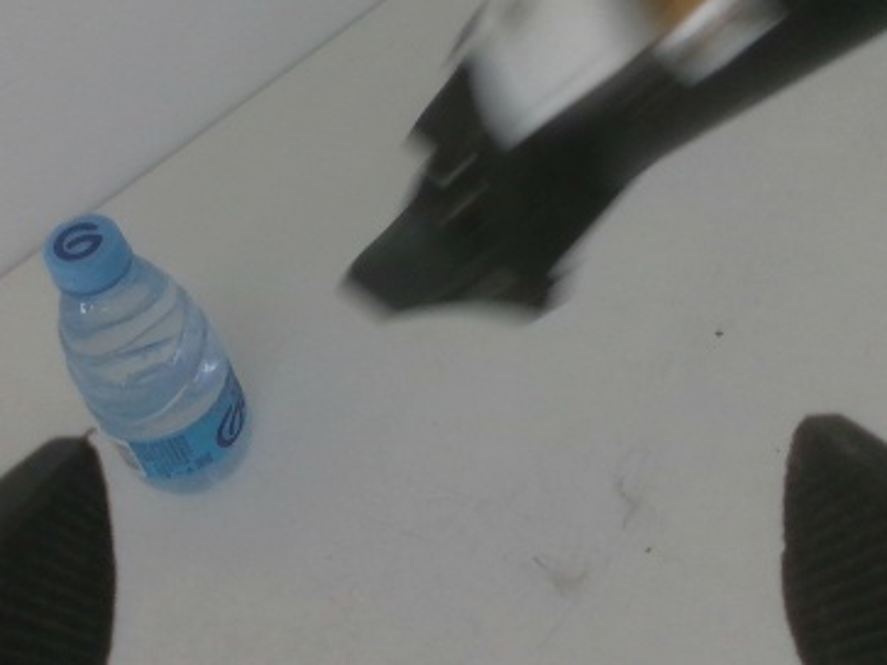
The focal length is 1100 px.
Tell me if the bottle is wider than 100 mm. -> no
